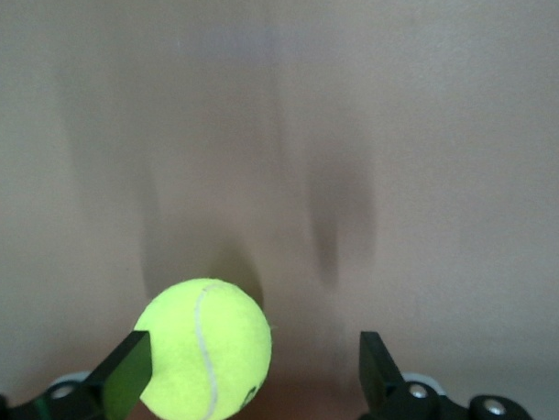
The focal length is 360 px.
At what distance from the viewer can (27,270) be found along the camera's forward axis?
7.80 inches

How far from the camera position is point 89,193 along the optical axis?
0.185 m

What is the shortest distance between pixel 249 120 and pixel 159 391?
124mm

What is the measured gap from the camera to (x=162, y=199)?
0.588 ft

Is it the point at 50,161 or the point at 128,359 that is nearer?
the point at 128,359

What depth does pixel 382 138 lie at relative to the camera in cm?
15.9

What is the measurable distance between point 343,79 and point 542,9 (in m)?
0.082

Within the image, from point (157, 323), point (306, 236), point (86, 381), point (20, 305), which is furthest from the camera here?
point (20, 305)

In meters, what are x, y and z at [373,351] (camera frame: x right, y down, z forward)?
(0.034, 0.051, 0.128)

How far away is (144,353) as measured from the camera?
0.465 feet

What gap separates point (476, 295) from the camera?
0.536ft

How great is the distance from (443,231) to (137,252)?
0.499ft

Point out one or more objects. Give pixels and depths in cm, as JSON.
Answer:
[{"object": "ball", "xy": [207, 351], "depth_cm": 14.2}]

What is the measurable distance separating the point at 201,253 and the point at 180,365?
5.5 centimetres

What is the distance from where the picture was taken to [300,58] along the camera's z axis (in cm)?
15.8

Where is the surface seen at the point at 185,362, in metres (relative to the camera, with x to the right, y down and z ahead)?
(-0.038, 0.062, 0.143)

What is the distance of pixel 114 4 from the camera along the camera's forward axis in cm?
16.7

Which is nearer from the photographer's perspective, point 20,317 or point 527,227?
point 527,227
